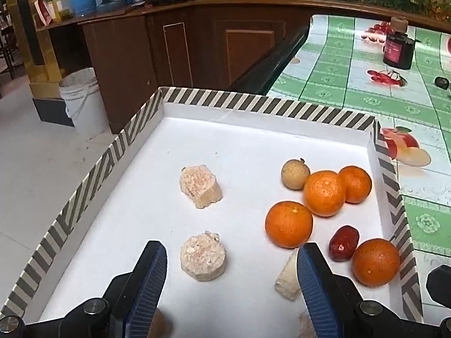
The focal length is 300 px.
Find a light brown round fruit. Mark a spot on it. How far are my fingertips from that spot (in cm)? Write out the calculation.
Where the fingertips would meet: at (230, 256), depth ≈ 13.1 cm
Light brown round fruit: at (296, 172), depth ≈ 23.0 cm
Ahead = object depth - fingertip depth = 23.0 - 13.1 = 9.9 cm
Right of the fingertips ≈ 5.0 cm
Down from the fingertips ≈ -3.9 cm
Straight-line distance = √(ahead² + right² + down²) = √(9.9² + 5.0² + (-3.9)²) = 11.8 cm
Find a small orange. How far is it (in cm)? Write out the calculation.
Position in the image: (287, 223)
Opposite edges: (265, 222), (312, 226)
Size in the image = √((312 - 265)² + (226 - 222)²) = 47 px
Actual size ≈ 3.1 cm
Distance from the camera = focal length × actual size / size in the image = 300 × 3.1 / 47 = 19.8 cm
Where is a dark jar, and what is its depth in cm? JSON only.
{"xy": [400, 47], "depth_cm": 43.9}
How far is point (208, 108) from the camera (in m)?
0.30
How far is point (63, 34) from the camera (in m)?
1.55
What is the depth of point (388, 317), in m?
0.07
